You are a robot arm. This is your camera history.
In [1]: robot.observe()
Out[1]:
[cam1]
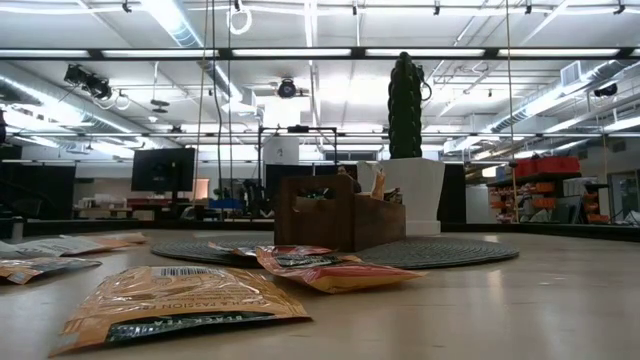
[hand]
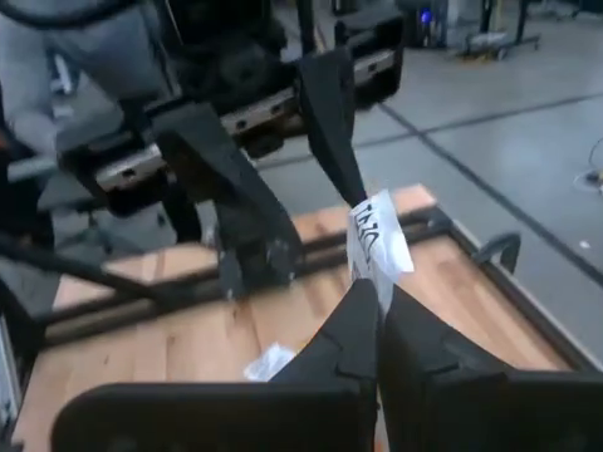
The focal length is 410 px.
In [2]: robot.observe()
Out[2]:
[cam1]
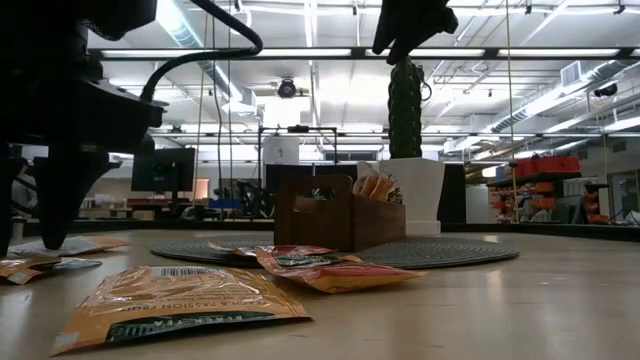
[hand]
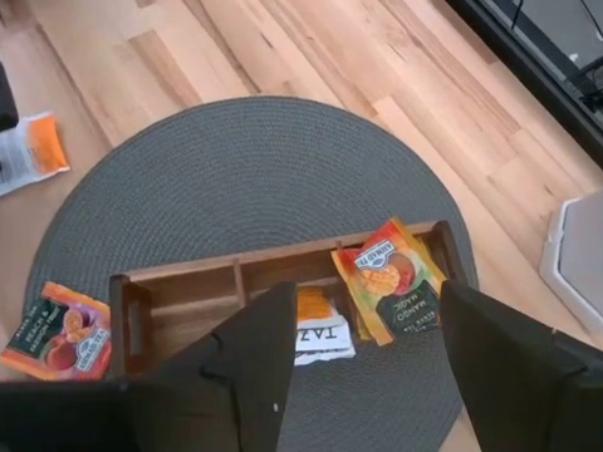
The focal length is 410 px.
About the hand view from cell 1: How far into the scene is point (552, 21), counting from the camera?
5135 mm
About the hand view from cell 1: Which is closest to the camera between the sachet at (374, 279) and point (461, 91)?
The sachet at (374, 279)
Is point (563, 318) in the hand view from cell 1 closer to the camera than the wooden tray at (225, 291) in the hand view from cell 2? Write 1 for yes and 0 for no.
0
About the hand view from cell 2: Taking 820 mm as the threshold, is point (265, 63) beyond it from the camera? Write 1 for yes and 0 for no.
0
